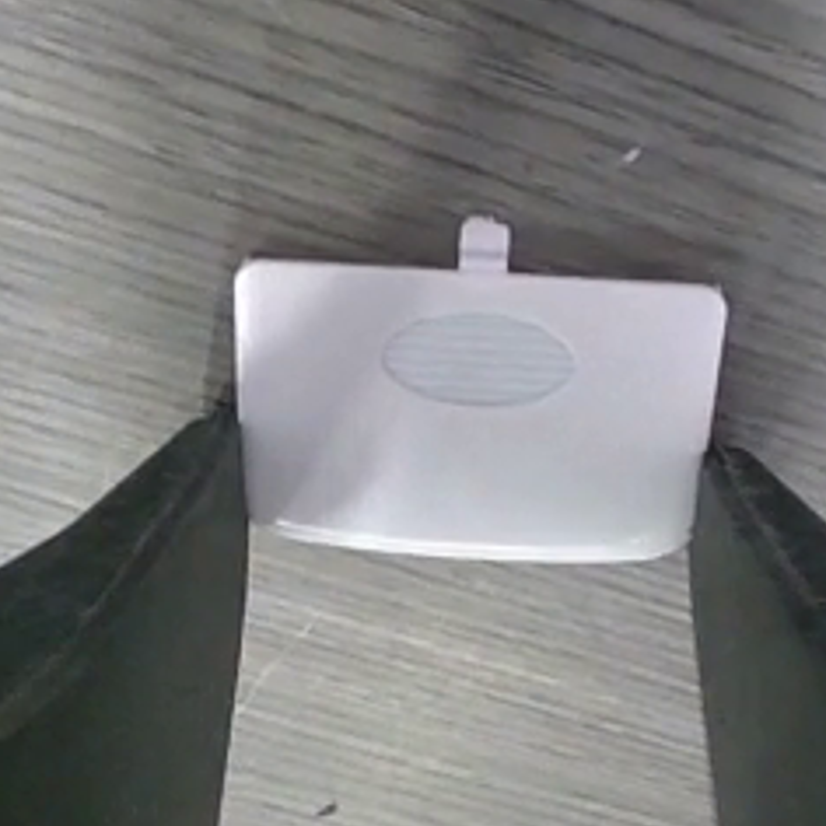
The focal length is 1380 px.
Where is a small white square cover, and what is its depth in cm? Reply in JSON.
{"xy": [481, 407], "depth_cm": 14.1}
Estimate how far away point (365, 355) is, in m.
0.139
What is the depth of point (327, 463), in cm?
14.5
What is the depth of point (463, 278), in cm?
13.5
